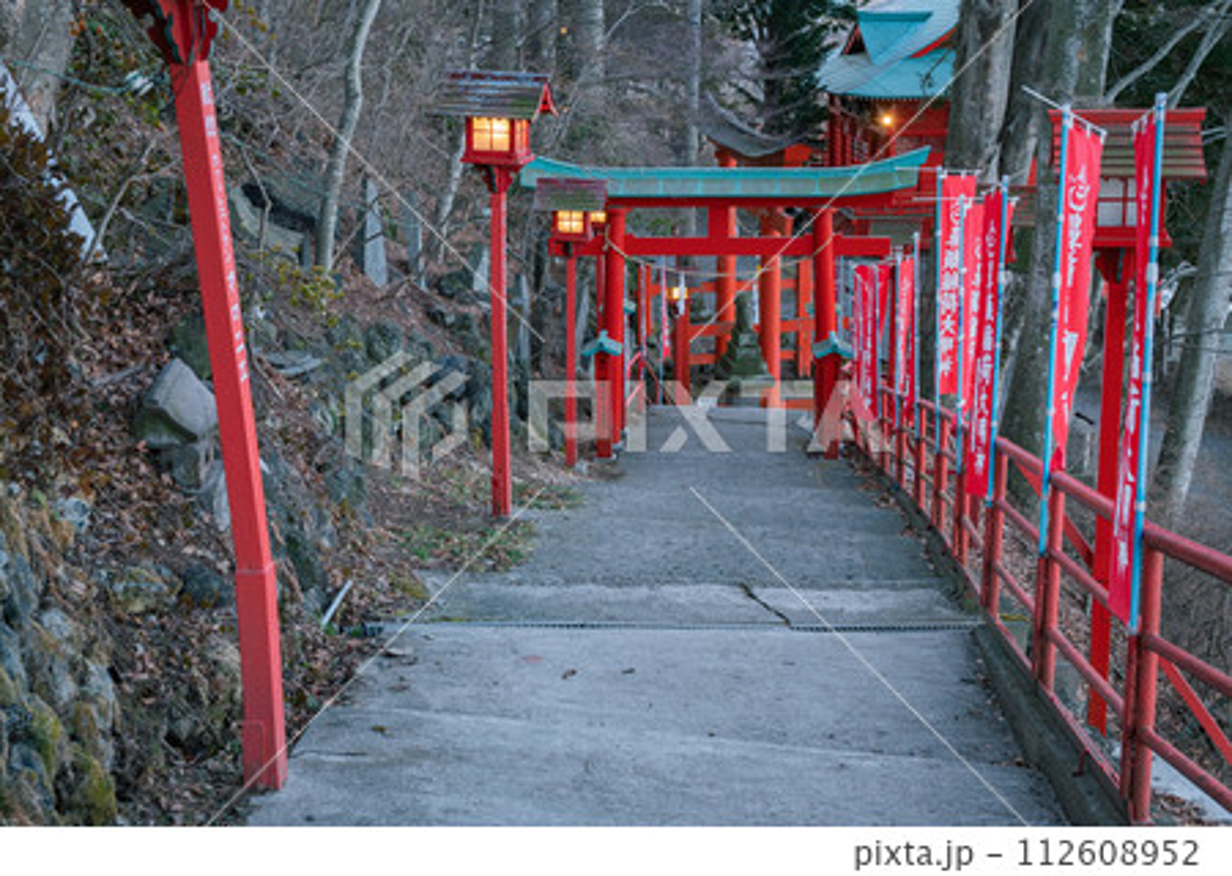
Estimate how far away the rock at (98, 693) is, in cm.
439.1
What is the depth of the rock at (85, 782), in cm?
394.9
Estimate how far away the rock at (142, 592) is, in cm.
529.3
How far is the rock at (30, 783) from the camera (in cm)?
361.9
